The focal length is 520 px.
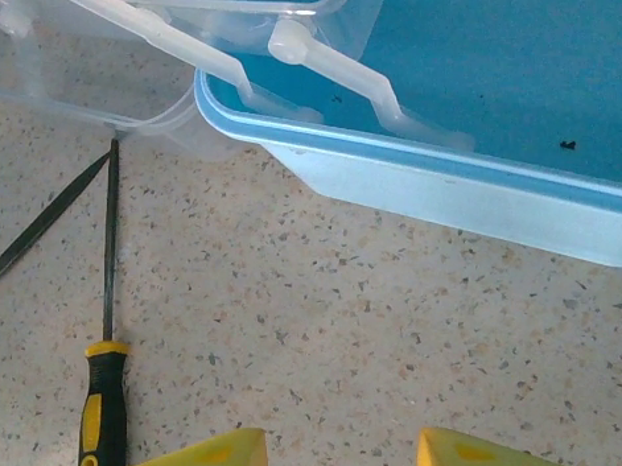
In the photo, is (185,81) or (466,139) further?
(185,81)

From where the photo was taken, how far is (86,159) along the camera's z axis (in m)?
0.276

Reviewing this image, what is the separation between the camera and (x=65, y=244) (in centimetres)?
26.3

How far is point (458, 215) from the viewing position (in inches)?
6.64

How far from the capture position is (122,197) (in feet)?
0.847

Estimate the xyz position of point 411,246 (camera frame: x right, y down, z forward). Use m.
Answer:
(0.038, 0.005, 0.195)

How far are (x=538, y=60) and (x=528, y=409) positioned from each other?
129mm

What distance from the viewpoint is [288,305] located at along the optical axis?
0.676ft

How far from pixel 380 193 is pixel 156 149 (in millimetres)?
132

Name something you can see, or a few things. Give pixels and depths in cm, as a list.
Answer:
- screwdriver (104, 398): 21.0 cm
- blue box (464, 201): 14.8 cm

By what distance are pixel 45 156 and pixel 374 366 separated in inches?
8.50

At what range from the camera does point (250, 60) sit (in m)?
0.165

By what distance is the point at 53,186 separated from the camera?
0.279 metres

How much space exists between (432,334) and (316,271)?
53 millimetres

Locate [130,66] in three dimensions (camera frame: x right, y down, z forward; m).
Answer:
(-0.096, -0.088, 0.284)

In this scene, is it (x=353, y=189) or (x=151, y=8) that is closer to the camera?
(x=151, y=8)

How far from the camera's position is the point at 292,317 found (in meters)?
0.204

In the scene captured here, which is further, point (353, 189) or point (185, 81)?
point (185, 81)
